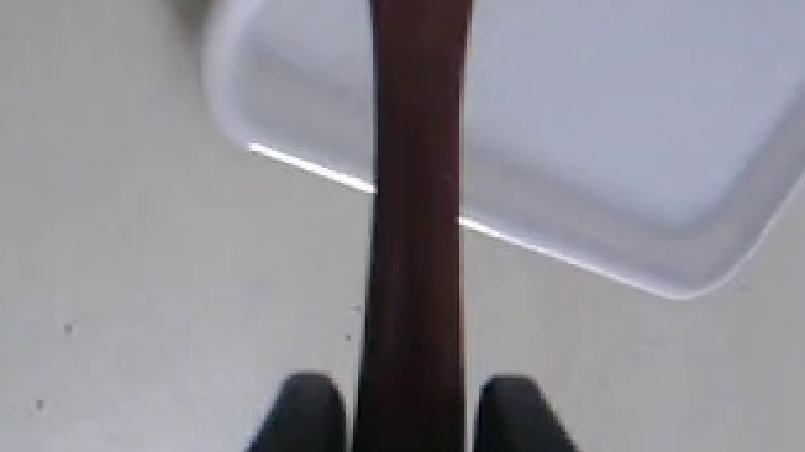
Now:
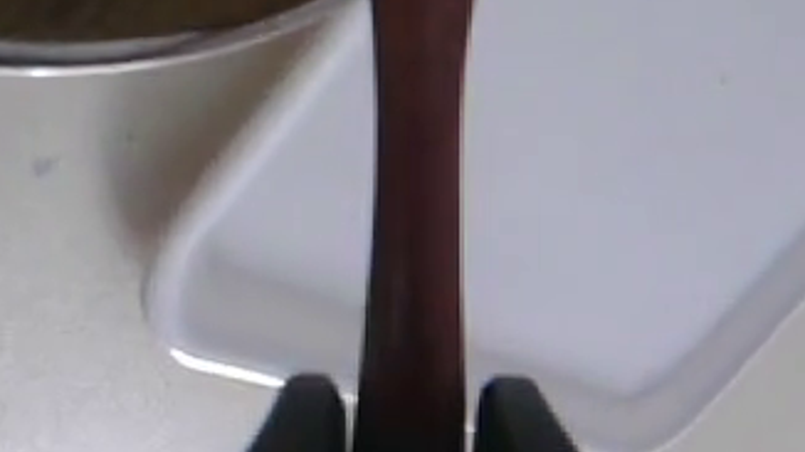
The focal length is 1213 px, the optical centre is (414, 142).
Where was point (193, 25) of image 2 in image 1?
out of view
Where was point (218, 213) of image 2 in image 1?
[258, 2]
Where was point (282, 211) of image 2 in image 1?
[316, 8]
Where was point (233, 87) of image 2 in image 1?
out of view
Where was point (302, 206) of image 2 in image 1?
[333, 3]
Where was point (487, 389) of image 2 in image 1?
on the gripper
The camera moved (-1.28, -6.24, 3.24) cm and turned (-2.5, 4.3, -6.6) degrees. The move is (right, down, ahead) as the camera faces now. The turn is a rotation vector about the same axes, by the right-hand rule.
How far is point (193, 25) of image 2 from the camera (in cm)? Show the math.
Same point in image 1: out of view, so can't triangulate
Depth by eye ≈ 13.0 cm
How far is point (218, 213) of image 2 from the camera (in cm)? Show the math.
Same point in image 1: (258, 2)
Lens distortion: small
With the camera's turn undone = (258, 2) rotated by (2.5, -4.3, 6.6) degrees = (184, -77)
Disparity in y = -77 - 213 = -290 px
Pixels from centre = -77 - 142 = -219 px
Depth = (focal length × move down - pixels from centre × move ahead) / disparity = (1213 × (-6.24) - (-219) × 3.24) / (-290) = (-7569.12 - (-709.56)) / (-290) = -6859.56 / (-290) = 23.7 cm
